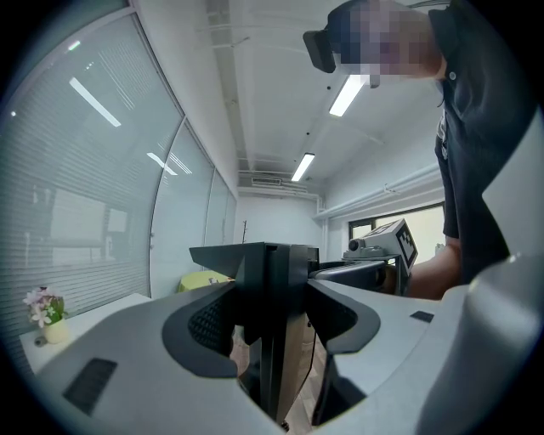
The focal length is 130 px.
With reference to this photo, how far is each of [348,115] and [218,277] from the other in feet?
10.481

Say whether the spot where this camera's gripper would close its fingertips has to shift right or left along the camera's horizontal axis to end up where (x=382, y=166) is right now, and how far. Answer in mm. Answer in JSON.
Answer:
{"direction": "right", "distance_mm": 2108}

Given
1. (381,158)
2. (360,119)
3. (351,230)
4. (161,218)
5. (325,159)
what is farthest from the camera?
(351,230)

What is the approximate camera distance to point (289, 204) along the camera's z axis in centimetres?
439.3

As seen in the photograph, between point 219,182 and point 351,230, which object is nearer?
point 219,182

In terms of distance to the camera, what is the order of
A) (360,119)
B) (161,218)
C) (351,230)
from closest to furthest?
1. (161,218)
2. (360,119)
3. (351,230)

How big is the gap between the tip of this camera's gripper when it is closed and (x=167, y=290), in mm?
1436

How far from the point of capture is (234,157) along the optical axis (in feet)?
10.529

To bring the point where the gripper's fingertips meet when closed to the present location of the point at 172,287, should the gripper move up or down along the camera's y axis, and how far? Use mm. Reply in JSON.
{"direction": "down", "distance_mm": 658}

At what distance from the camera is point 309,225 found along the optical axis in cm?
429.9

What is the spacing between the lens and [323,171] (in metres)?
3.488

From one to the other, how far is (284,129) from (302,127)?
0.374 meters

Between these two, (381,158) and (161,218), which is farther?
(381,158)

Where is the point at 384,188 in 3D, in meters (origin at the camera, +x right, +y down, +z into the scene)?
(1.685, -0.440, 1.541)

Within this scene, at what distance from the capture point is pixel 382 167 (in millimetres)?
1914

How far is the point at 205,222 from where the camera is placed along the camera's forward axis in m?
1.828

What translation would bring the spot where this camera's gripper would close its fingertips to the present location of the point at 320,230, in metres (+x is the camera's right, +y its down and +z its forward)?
(1.685, 0.414, 4.200)

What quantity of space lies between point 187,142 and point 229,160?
1.686 m

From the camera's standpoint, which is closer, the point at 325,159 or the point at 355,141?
the point at 355,141

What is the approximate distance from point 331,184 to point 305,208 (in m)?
1.208

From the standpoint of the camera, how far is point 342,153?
8.746ft

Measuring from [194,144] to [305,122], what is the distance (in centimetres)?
206.1

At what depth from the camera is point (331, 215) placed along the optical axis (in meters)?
3.662

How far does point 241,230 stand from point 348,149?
3676 millimetres

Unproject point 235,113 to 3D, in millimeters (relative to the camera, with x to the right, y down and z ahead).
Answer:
(-745, -2075, 2085)

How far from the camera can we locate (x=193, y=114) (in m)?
1.071

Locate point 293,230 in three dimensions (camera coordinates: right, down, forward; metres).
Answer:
(0.701, 0.442, 4.185)
